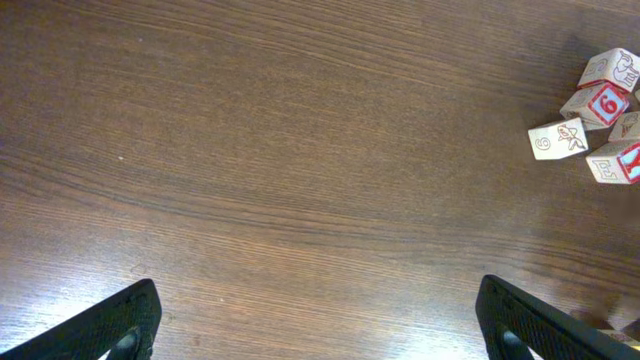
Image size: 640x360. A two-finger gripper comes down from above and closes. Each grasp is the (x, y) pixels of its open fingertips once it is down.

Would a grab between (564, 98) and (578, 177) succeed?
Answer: No

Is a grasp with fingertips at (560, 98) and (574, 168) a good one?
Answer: No

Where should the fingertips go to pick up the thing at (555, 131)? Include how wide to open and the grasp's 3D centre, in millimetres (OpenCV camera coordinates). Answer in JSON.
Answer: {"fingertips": [[539, 105], [559, 173]], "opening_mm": 70, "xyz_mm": [221, -40, 311]}

